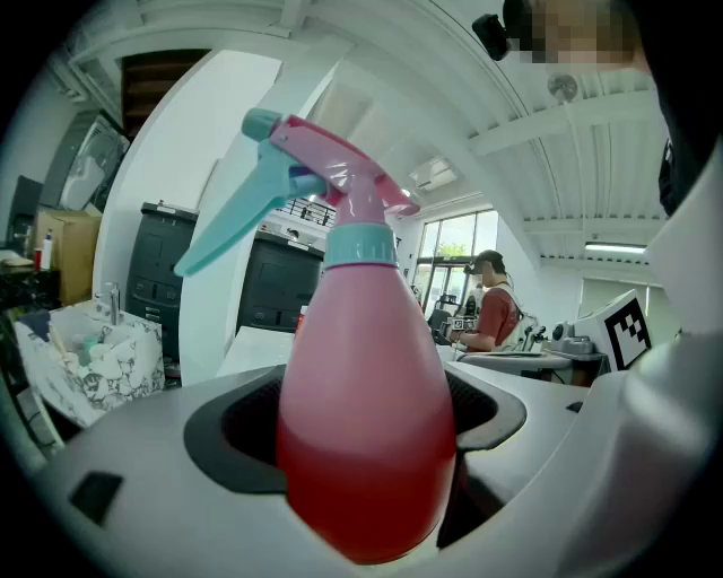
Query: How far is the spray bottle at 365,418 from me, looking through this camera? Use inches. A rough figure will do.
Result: 2 in
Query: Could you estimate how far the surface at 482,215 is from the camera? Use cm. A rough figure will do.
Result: 460 cm
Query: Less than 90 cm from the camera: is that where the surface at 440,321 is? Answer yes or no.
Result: no
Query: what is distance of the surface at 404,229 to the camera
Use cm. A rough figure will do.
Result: 710 cm
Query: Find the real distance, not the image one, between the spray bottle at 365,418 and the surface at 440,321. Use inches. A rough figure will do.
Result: 84 in
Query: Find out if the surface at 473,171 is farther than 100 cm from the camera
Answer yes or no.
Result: yes
